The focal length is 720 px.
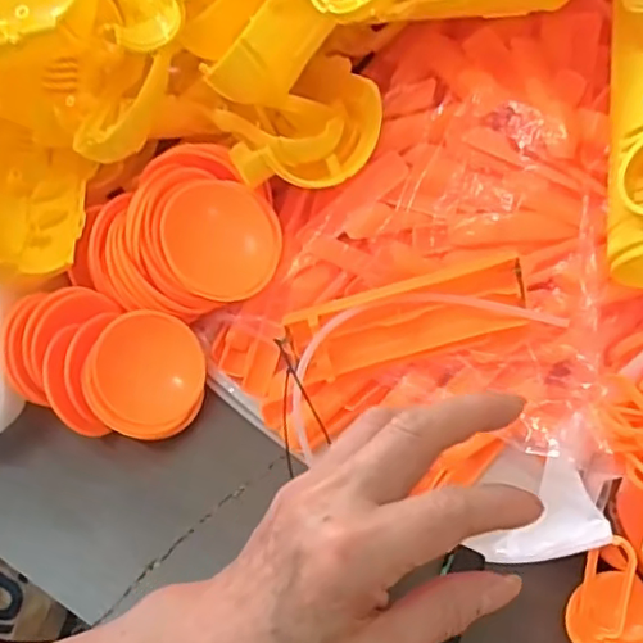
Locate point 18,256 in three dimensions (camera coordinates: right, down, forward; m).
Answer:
(-0.156, -0.031, 0.376)

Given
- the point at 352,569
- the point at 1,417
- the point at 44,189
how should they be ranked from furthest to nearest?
the point at 44,189 → the point at 1,417 → the point at 352,569

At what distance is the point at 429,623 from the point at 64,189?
0.932 feet

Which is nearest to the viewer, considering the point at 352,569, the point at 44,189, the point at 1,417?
the point at 352,569

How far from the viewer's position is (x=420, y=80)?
1.241 feet

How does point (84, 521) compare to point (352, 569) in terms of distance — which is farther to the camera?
point (84, 521)

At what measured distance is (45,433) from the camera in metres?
0.367

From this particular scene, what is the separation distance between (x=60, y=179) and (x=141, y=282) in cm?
7.7

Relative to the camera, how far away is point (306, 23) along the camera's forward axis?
314 millimetres

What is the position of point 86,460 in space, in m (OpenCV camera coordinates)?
(-0.123, 0.073, 0.363)

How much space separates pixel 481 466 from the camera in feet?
1.184

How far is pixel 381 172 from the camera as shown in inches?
14.43

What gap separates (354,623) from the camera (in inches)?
8.13

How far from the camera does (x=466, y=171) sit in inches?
14.08

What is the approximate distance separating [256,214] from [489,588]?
0.209m

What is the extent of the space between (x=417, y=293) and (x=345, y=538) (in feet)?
0.544

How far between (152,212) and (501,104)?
165mm

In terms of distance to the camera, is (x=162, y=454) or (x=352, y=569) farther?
(x=162, y=454)

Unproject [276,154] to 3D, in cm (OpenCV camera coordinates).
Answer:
(-2.1, -7.0, 34.2)

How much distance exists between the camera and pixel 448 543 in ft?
0.699

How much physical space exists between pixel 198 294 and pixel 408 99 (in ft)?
0.448

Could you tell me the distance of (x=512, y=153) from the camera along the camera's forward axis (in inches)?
13.97
